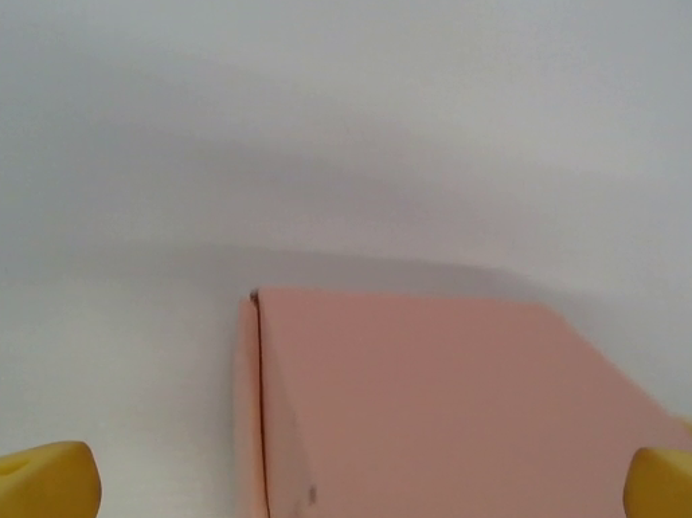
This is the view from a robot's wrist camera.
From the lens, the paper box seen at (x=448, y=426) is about 0.17 meters away.
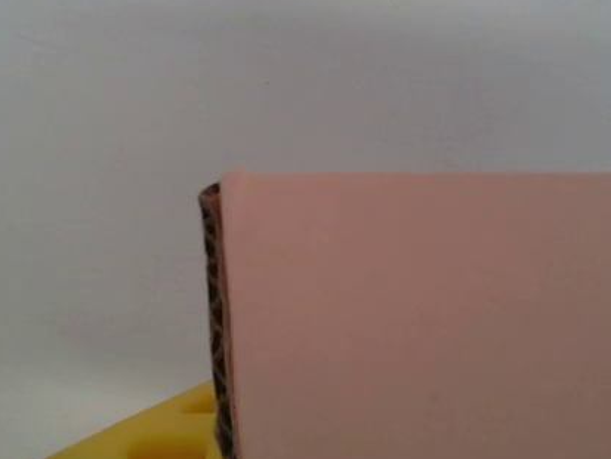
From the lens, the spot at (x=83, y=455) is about 0.07 meters away.
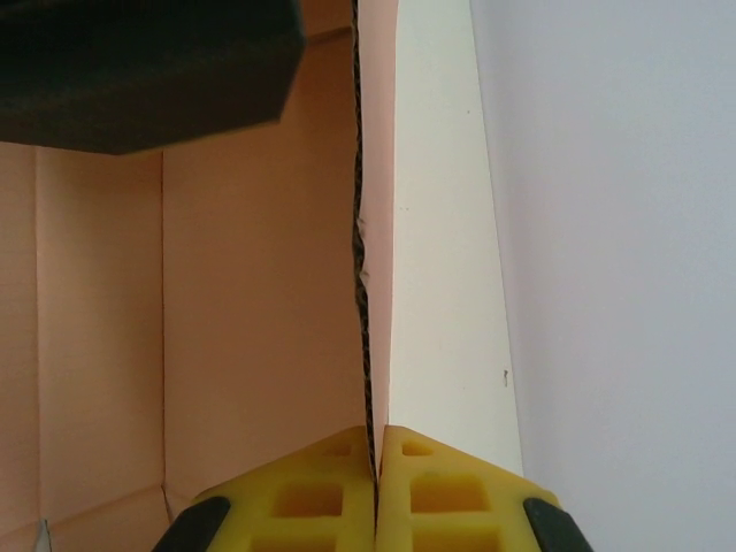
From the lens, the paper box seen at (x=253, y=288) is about 0.15 meters away.
